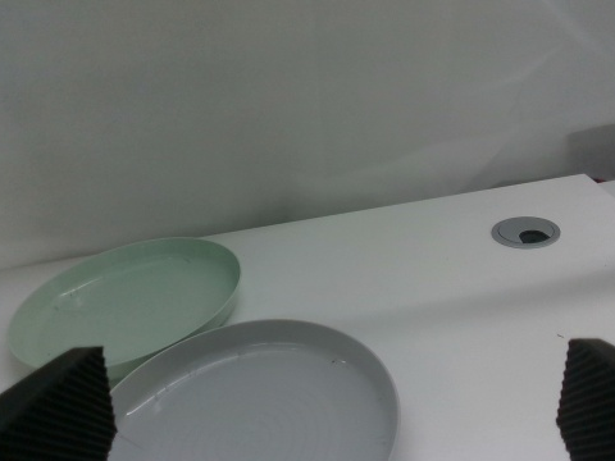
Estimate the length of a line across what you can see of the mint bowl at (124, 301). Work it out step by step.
Actual span ~ 18.8 cm
Opposite edges: (25, 364), (227, 249)
Apparent span = sqrt((227 - 25)**2 + (364 - 249)**2) = 232 px
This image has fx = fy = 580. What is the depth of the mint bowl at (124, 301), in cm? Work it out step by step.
Depth = focal length * actual span / apparent span = 580 * 18.8 / 232 = 47.0 cm
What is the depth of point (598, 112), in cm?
64.4
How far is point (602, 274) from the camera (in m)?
0.450
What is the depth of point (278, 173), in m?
0.606
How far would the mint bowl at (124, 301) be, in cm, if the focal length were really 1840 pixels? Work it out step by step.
Depth = focal length * actual span / apparent span = 1840 * 18.8 / 232 = 149.1 cm
